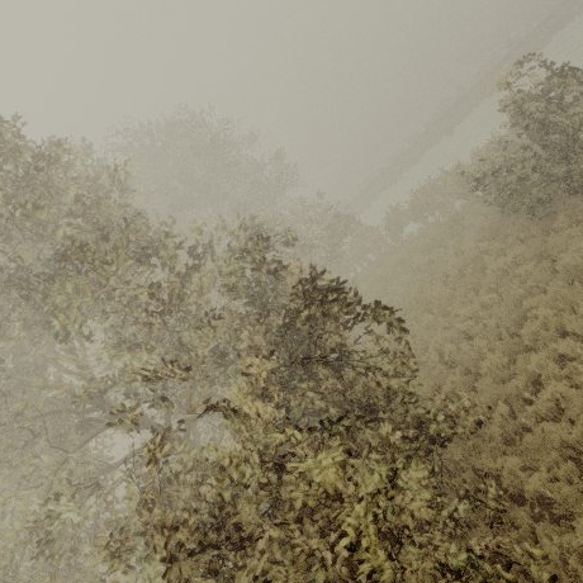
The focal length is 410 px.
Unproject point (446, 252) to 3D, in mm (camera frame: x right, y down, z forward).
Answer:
(6208, -1696, 17265)

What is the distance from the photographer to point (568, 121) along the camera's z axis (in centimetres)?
1136

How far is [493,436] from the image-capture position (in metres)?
8.99

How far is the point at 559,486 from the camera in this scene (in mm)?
7504

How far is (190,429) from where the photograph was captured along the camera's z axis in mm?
10014

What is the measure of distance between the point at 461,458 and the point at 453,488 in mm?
2054

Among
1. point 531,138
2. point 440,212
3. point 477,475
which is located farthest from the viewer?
point 440,212

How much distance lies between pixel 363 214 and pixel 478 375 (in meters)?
31.9

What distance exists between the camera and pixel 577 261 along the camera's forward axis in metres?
10.9

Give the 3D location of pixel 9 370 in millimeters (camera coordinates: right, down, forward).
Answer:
(-4197, 1159, 5717)

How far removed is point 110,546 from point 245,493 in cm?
183

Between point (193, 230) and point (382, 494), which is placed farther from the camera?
point (193, 230)

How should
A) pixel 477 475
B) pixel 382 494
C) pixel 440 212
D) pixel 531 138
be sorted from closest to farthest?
pixel 382 494 < pixel 477 475 < pixel 531 138 < pixel 440 212

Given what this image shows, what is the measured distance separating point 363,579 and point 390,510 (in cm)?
108

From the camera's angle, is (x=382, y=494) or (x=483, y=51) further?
(x=483, y=51)

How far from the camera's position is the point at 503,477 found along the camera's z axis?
27.5ft

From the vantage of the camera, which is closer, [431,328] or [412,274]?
[431,328]

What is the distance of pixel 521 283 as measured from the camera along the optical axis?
41.3 feet

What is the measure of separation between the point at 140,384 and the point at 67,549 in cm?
249

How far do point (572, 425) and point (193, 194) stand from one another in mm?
15950

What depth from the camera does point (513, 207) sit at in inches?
557
